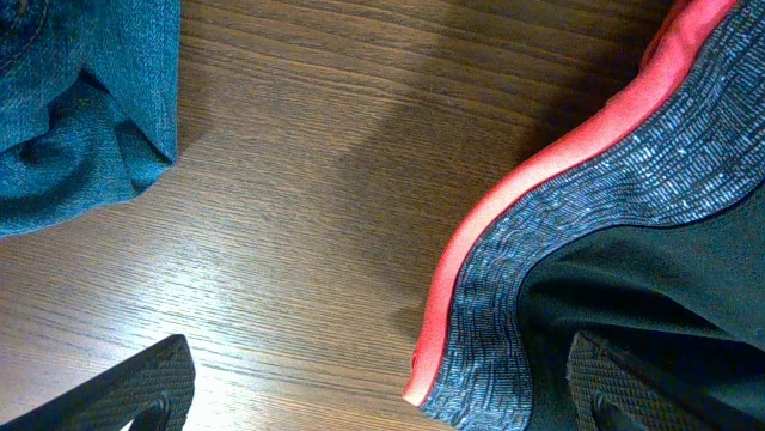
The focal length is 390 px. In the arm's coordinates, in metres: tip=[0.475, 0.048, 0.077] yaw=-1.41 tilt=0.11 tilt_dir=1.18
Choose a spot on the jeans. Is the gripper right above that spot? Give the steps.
Jeans: at (89, 49)
Spot straight below the gripper: (399, 220)
Offset right in the image ≈ -0.098 m
Offset up in the image ≈ 0.069 m
Image right, in the arm's axes = (cos(yaw), sin(yaw)) = (cos(-1.41), sin(-1.41)) = (0.160, -0.987)
Image up, in the arm's axes = (-sin(yaw), cos(yaw)) = (0.987, 0.160)
Move = offset right × image right + offset up × image up = -0.098 × (0.160, -0.987) + 0.069 × (0.987, 0.160) = (0.052, 0.108) m
New position = tip + move = (0.475, 0.048) + (0.052, 0.108) = (0.527, 0.156) m
Length of the move = √(0.052² + 0.108²) = 0.120 m
Lined up (within 0.02 m)? 0.120 ≥ 0.02, so no
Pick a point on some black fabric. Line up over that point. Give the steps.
Black fabric: at (649, 285)
Spot straight below the gripper: (399, 220)
Offset right in the image ≈ 0.102 m
Offset up in the image ≈ -0.016 m
Image right, in the arm's axes = (cos(yaw), sin(yaw)) = (cos(-1.41), sin(-1.41)) = (0.160, -0.987)
Image up, in the arm's axes = (-sin(yaw), cos(yaw)) = (0.987, 0.160)
Move = offset right × image right + offset up × image up = 0.102 × (0.160, -0.987) + (-0.016) × (0.987, 0.160) = (0.001, -0.103) m
New position = tip + move = (0.475, 0.048) + (0.001, -0.103) = (0.476, -0.055) m
Length of the move = √(0.001² + (-0.103)²) = 0.103 m
Already lined up (within 0.02 m)? 0.103 ≥ 0.02, so no
